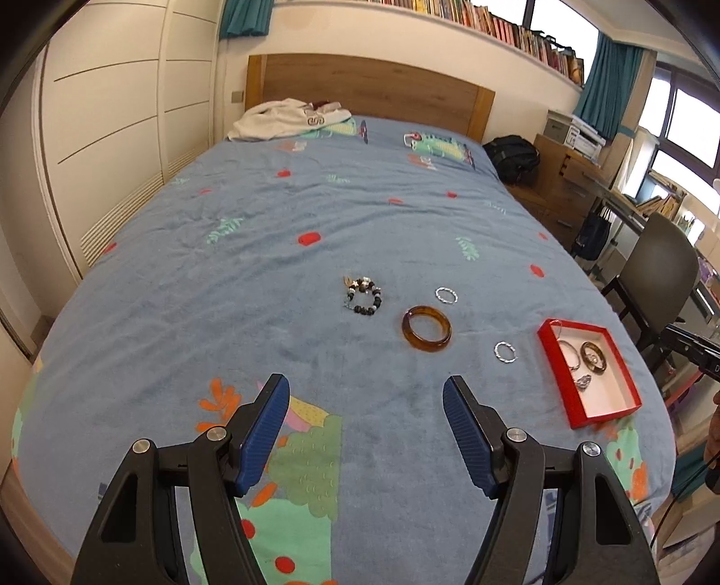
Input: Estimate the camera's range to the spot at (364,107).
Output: Depth: 138.0 cm.
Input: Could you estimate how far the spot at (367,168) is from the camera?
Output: I'd say 87.3 cm.
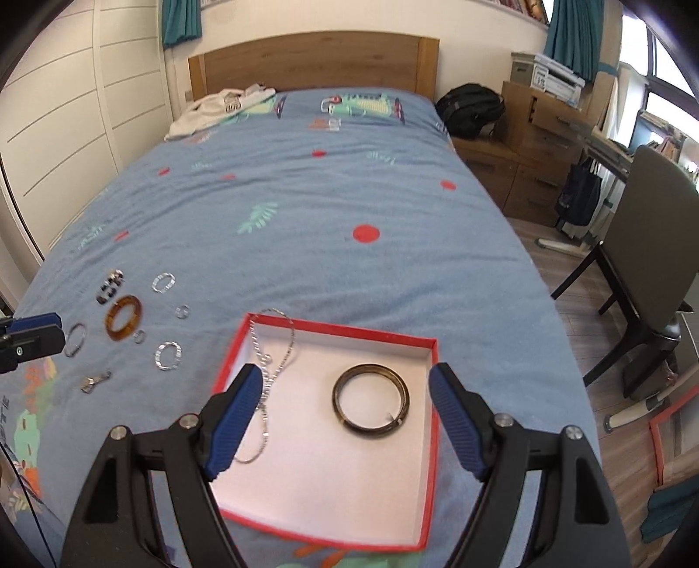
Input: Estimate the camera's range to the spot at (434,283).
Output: Depth: 35.7 cm.
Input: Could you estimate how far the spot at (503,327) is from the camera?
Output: I'd say 30.9 cm.
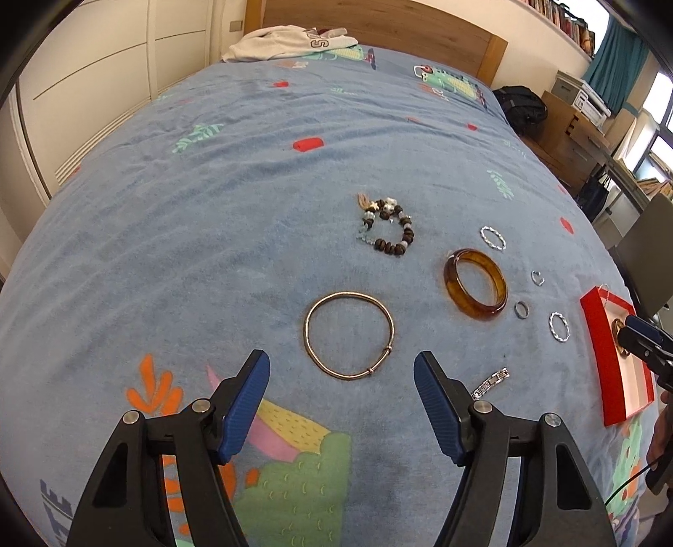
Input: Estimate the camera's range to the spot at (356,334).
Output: Depth: 19.2 cm.
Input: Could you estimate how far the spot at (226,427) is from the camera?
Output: I'd say 6.6 cm.
